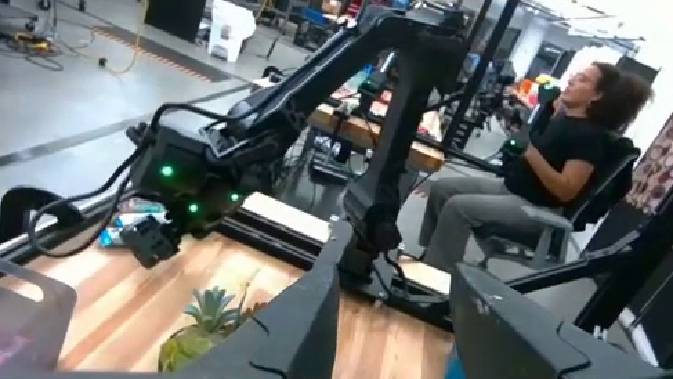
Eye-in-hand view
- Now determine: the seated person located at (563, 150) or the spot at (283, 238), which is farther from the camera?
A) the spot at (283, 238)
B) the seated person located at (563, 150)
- B
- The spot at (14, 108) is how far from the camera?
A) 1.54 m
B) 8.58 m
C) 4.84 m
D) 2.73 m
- D
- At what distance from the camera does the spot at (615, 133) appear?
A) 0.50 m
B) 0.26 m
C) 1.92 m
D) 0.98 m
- C
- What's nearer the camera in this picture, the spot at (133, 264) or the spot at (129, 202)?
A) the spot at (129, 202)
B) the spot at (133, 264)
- B
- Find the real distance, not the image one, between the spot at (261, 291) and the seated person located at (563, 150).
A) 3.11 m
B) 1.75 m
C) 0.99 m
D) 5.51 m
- B
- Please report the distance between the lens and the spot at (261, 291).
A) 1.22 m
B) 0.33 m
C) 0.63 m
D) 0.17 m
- C
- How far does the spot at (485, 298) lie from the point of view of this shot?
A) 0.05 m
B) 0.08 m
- B
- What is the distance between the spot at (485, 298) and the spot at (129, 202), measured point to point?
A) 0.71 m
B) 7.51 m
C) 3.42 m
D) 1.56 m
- A
